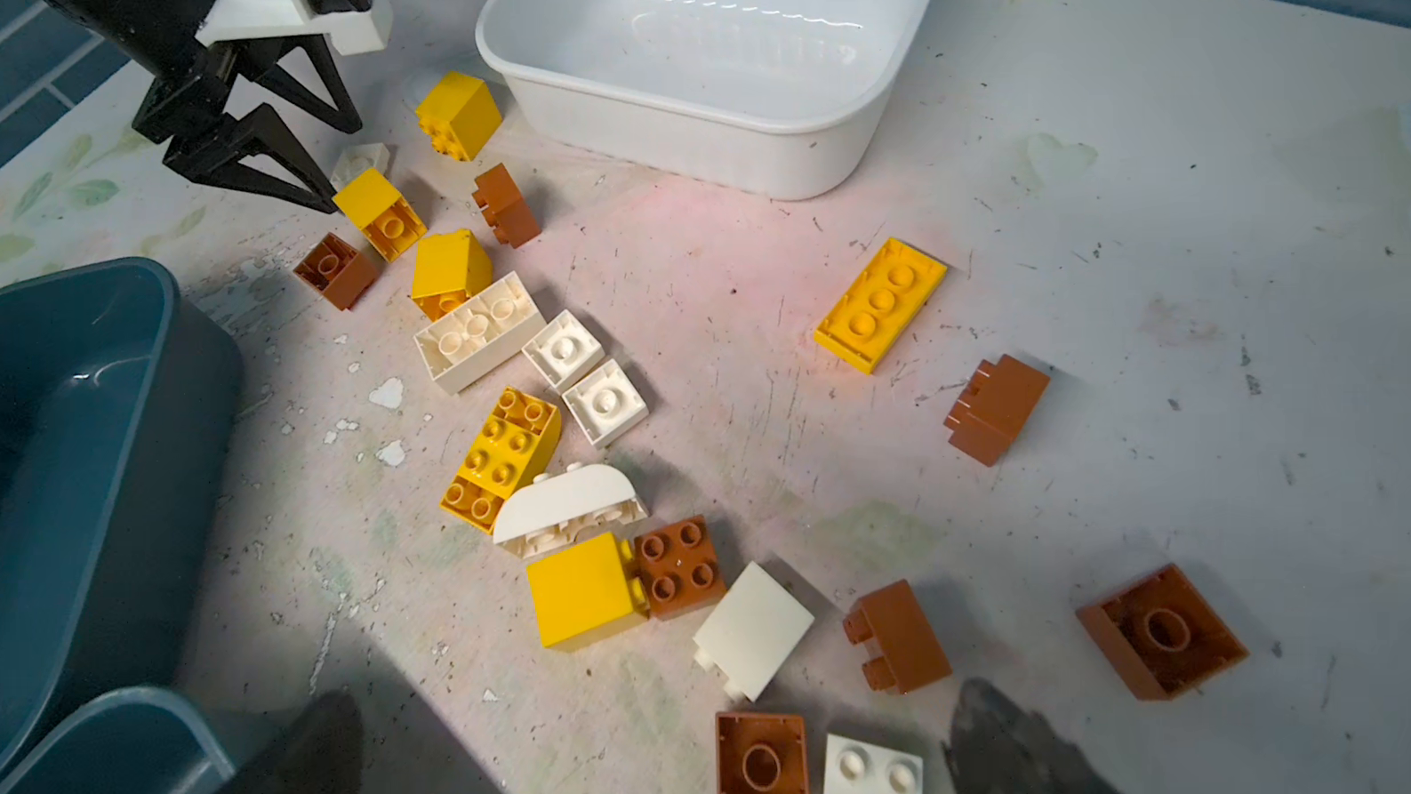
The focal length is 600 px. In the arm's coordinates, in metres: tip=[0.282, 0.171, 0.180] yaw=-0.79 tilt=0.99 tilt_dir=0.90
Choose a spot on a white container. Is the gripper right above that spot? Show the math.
White container: at (697, 28)
Where the gripper would land: (711, 725)
Error right in the picture ≈ 0.015 m (measured in the arm's xy plane; from this camera angle, the point appears left of the landing spot)
Error up in the picture ≈ 0.396 m
Picture right, in the arm's axes = (cos(yaw), sin(yaw)) = (cos(-0.79), sin(-0.79)) = (0.704, -0.710)
Picture up, in the arm's axes = (-sin(yaw), cos(yaw)) = (0.710, 0.704)
Move = error right × picture right + error up × picture up = 0.015 × (0.704, -0.710) + 0.396 × (0.710, 0.704) = (0.292, 0.268) m
Goal = tip + move = (0.282, 0.171) + (0.292, 0.268) = (0.574, 0.439) m
Distance to move = √(0.292² + 0.268²) = 0.396 m
Lined up (within 0.02 m)? 0.396 ≥ 0.02, so no
